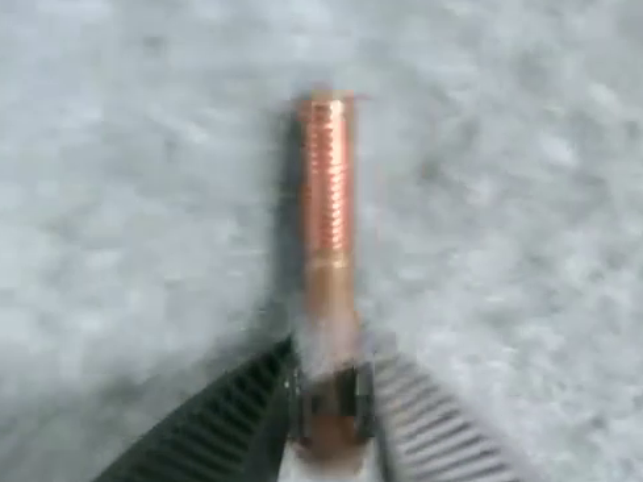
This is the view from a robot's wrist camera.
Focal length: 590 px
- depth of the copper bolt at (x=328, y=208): 10 centimetres
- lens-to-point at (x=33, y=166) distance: 10 centimetres
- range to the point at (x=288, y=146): 11 centimetres
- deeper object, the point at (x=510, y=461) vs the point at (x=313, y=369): the point at (x=313, y=369)
